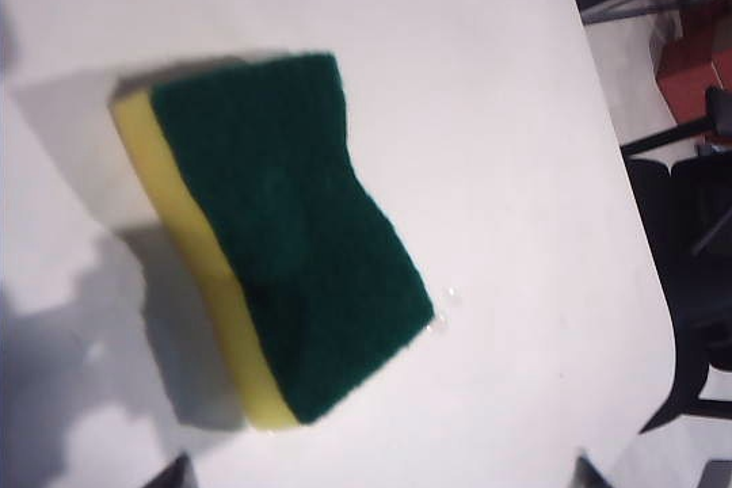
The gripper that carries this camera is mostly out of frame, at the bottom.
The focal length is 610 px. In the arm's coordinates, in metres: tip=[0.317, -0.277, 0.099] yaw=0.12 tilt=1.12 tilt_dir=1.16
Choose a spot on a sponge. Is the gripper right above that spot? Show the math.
Sponge: at (313, 292)
Going straight down, the gripper lands at: (117, 475)
Gap right in the image ≈ 0.036 m
Gap up in the image ≈ 0.053 m
Image right, in the arm's axes = (cos(yaw), sin(yaw)) = (cos(0.12), sin(0.12)) = (0.993, 0.120)
Image up, in the arm's axes = (-sin(yaw), cos(yaw)) = (-0.120, 0.993)
Move = gap right × image right + gap up × image up = 0.036 × (0.993, 0.120) + 0.053 × (-0.120, 0.993) = (0.029, 0.057) m
Target = tip + move = (0.317, -0.277) + (0.029, 0.057) = (0.346, -0.220) m
Length of the move = √(0.029² + 0.057²) = 0.064 m
Lined up (within 0.02 m)? 0.064 ≥ 0.02, so no
